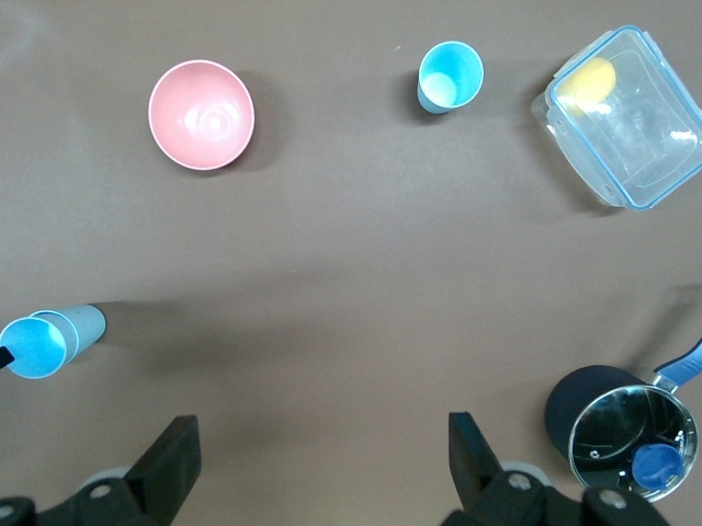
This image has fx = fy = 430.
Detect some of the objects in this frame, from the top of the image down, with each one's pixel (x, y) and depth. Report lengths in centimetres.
yellow lemon: [585, 90], 52.7 cm
clear plastic food container: [618, 111], 53.2 cm
pink bowl: [201, 115], 57.3 cm
glass pot lid: [642, 439], 58.9 cm

